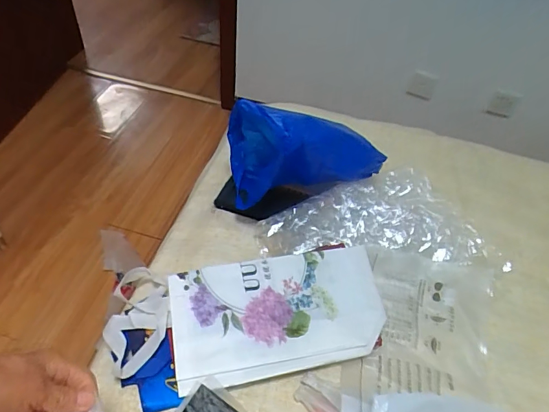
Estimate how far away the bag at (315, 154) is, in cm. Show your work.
Opposite edges: (230, 157), (386, 157)
Actual size ≈ 27.0 cm
Apparent size = 386 − 230 = 156 px
Focal length ≈ 420 px
Depth = focal length × actual size ÷ apparent size = 420 × 27.0 ÷ 156 = 72.7 cm
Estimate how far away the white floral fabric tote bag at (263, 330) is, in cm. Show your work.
Opposite edges: (171, 336), (377, 292)
Actual size ≈ 32.3 cm
Apparent size = √((377 − 171)² + (336 − 292)²) = 211 px
Depth = focal length × actual size ÷ apparent size = 420 × 32.3 ÷ 211 = 64.3 cm
